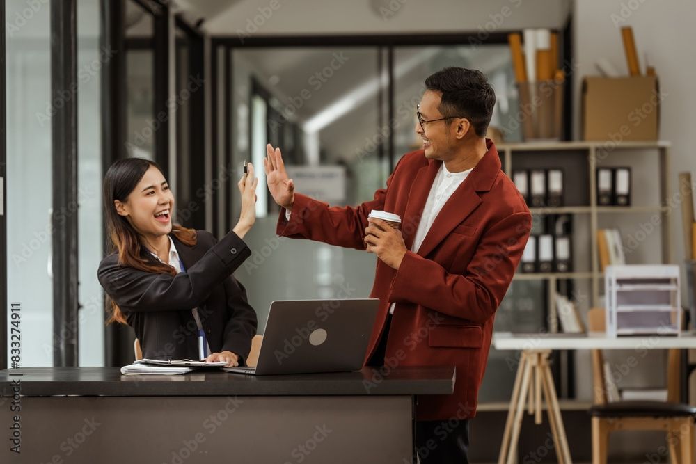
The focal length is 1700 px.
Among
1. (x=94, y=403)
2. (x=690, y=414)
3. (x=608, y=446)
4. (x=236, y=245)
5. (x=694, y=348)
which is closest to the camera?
(x=94, y=403)

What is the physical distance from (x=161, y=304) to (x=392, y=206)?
0.72 metres

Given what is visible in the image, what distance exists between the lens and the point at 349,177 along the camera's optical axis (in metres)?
11.4

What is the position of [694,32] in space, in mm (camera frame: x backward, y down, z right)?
(-10075, -1183, 2051)

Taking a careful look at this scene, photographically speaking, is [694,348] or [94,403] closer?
[94,403]

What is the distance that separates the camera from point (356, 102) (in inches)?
448

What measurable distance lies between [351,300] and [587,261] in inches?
260

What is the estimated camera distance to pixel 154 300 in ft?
15.4

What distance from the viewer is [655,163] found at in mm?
10181

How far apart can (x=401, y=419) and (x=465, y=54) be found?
772cm

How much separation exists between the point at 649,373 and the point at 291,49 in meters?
3.29

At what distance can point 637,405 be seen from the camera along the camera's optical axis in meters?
7.12

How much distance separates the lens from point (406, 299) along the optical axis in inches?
172

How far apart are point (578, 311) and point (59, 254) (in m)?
3.91

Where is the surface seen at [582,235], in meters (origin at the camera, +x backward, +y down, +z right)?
(-10.35, 0.02, 1.43)

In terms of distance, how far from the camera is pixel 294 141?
37.5 ft

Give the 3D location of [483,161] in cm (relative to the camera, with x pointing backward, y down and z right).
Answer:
(-465, -19, 37)

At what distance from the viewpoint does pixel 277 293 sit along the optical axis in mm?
11373

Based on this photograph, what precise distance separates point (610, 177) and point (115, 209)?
525 centimetres

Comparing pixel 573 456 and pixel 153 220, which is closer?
pixel 153 220

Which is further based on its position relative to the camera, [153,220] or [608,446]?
[608,446]

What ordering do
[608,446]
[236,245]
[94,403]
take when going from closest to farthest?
[94,403]
[236,245]
[608,446]

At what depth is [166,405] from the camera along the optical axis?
380cm
